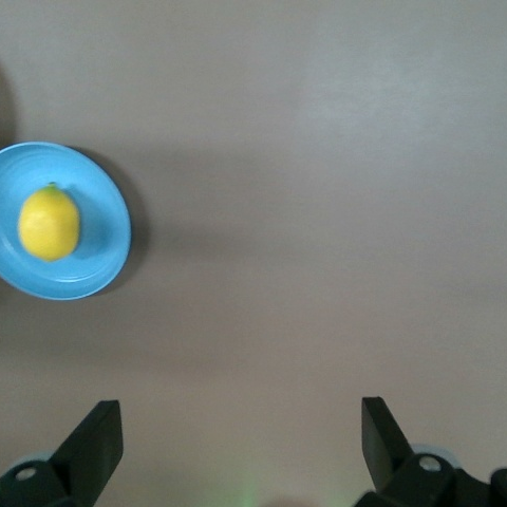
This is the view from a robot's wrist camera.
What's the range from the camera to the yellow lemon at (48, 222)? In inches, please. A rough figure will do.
18 in
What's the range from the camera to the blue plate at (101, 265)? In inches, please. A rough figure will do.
21 in
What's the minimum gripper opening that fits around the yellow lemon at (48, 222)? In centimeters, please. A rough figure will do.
7 cm
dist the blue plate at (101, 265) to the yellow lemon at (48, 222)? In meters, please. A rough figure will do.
0.09 m
